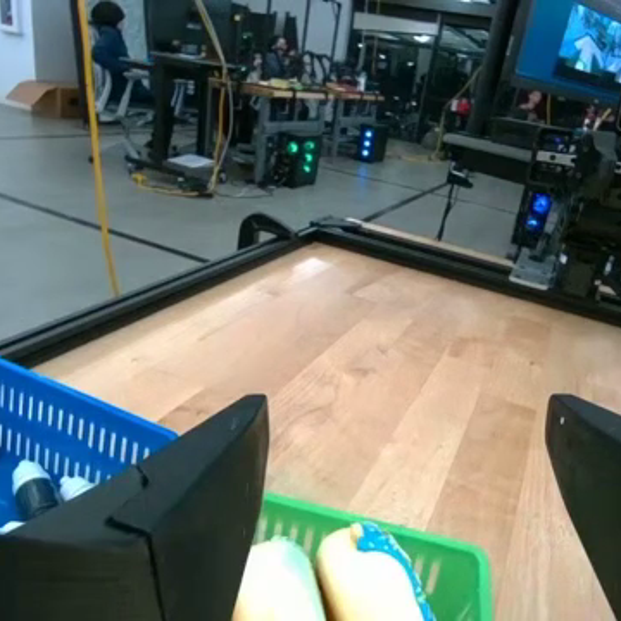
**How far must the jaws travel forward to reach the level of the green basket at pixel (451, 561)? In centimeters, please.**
9.2 centimeters

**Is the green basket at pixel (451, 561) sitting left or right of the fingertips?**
right

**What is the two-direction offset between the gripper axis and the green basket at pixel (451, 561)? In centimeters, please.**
right by 3.1 centimeters and down by 12.5 centimeters

